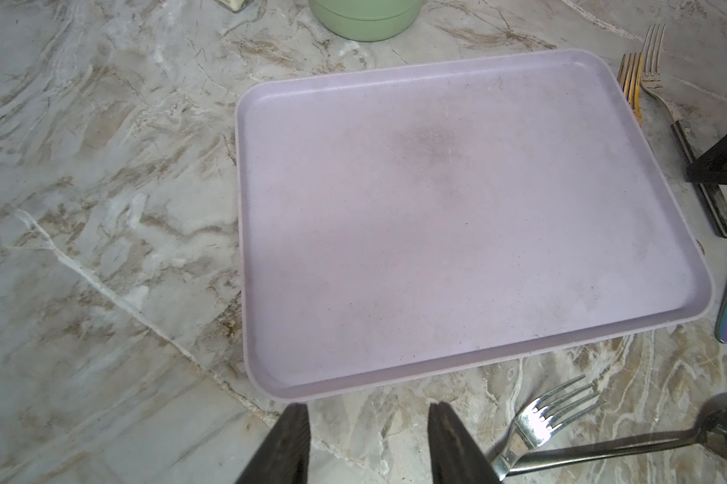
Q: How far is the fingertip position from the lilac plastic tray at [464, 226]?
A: Close to 19.4cm.
